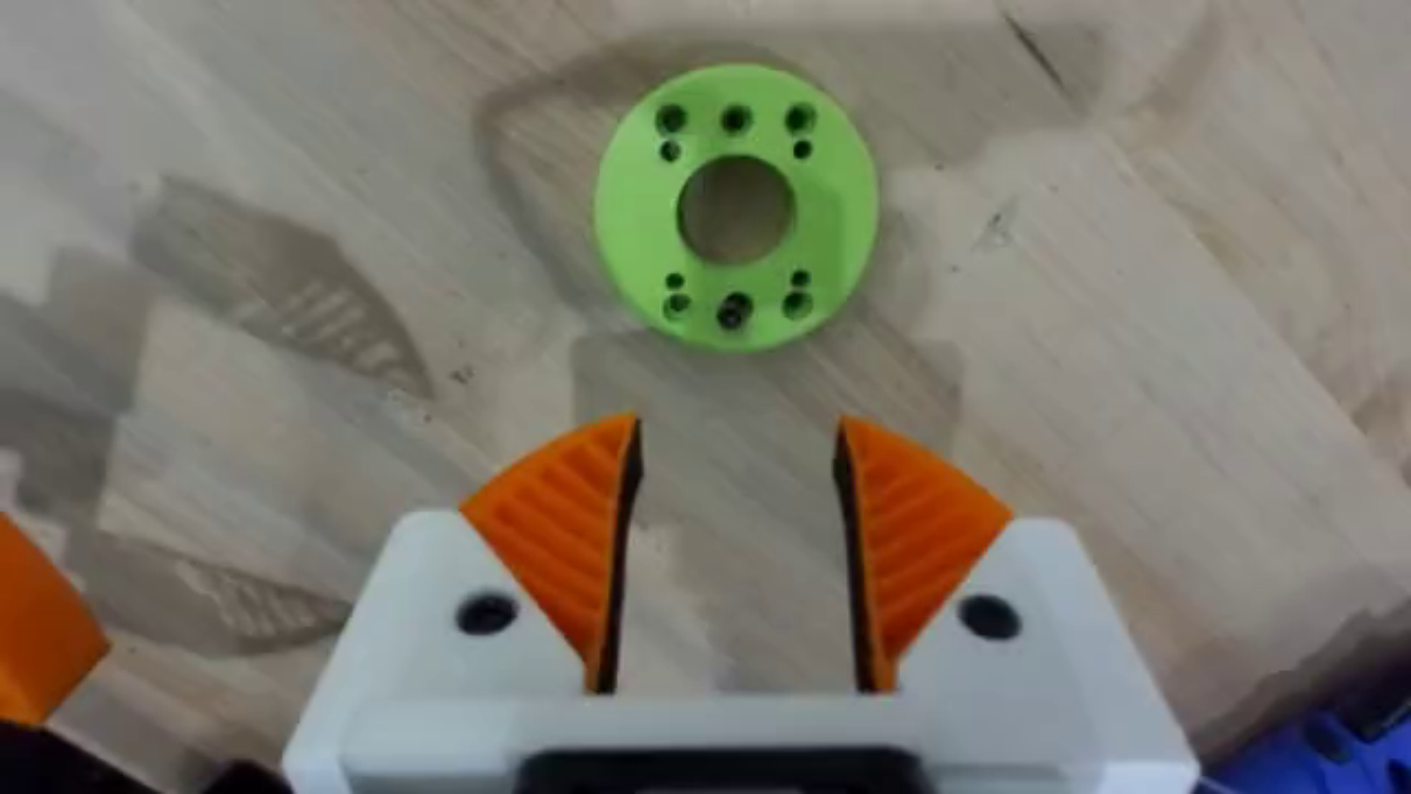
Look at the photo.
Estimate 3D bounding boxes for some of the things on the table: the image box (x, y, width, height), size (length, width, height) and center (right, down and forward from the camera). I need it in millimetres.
green round plastic disc: [595, 64, 282, 287], [85, 84, 22], [10, -59, 256] mm

